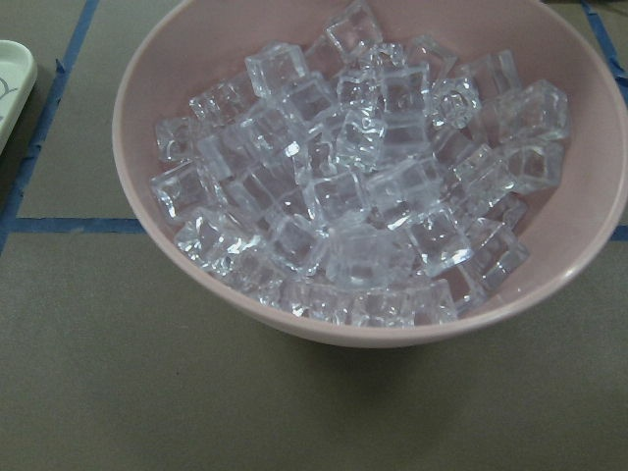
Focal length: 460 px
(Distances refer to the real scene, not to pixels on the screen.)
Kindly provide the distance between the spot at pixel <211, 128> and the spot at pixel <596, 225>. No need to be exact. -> 7 inches
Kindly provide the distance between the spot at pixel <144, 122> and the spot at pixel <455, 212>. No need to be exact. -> 6 inches
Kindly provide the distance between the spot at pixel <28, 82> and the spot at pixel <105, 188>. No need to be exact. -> 4 inches
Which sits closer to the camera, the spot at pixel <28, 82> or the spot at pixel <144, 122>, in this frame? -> the spot at pixel <144, 122>
